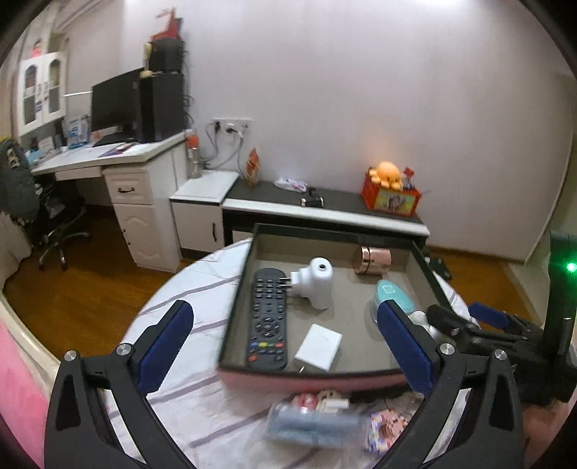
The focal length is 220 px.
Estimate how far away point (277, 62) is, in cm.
95.5
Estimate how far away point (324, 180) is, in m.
1.37
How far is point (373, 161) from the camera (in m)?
1.27
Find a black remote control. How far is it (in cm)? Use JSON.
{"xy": [267, 329], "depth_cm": 24.1}
